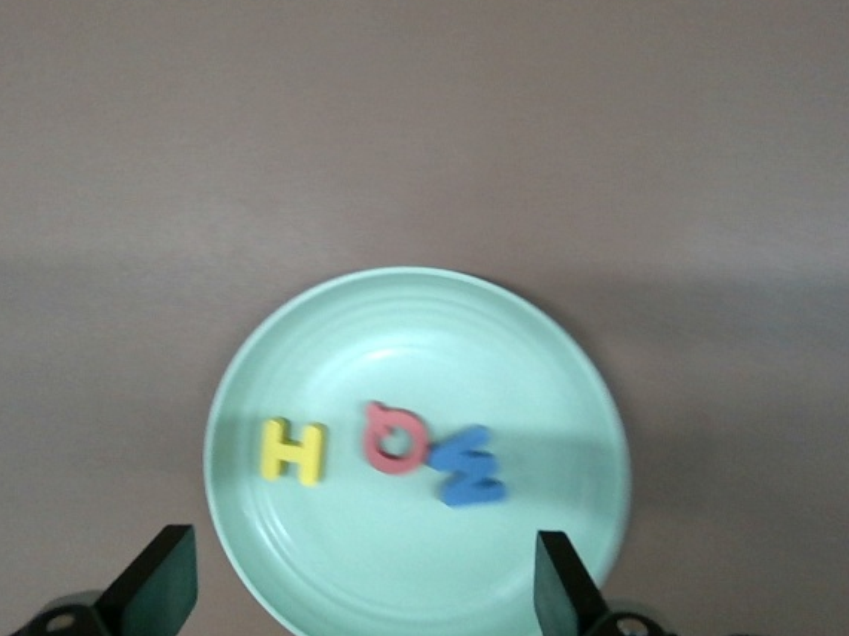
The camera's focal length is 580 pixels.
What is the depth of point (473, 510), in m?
0.290
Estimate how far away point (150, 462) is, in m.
0.315
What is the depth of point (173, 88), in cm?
29.3
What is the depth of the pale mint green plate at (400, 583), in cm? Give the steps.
Physical span ≈ 19.9 cm
Edges: (271, 613), (558, 326)
Span in pixels = √((558 − 271)² + (613 − 326)²) = 406 px
Depth = focal length × physical span ÷ span in pixels = 580 × 19.9 ÷ 406 = 28.4 cm
